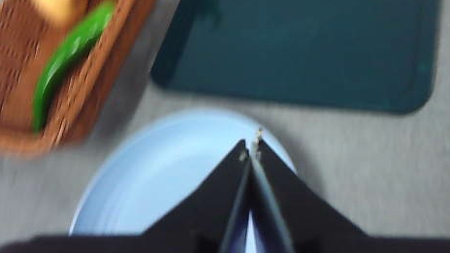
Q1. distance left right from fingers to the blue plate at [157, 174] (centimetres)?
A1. 8.4 centimetres to the left

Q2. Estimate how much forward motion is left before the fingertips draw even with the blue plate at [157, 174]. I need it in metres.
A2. ~0.226 metres

